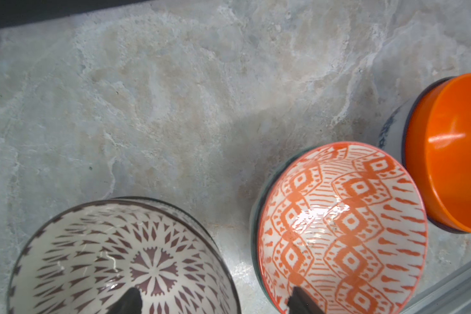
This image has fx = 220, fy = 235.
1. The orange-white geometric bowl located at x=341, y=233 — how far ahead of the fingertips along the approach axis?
7.8 cm from the fingertips.
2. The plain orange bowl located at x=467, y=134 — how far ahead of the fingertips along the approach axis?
11.8 cm from the fingertips.
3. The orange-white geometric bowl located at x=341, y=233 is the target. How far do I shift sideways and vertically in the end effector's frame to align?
Go 10.7 cm right and 3.4 cm down.
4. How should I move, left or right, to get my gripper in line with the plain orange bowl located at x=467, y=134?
From what I can see, right.
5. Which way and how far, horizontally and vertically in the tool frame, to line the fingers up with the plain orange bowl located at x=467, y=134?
The gripper should go 22.1 cm right and 3.4 cm up.
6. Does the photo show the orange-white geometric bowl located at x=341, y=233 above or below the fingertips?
In the photo, the orange-white geometric bowl located at x=341, y=233 is above the fingertips.
